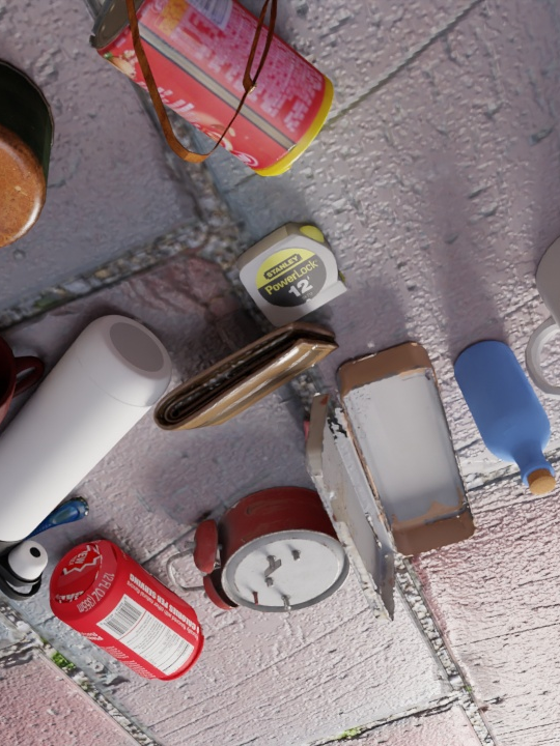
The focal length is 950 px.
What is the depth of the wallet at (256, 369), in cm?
66.5
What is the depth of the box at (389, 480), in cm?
74.5
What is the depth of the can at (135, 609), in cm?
81.6
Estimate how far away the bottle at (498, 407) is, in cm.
68.1
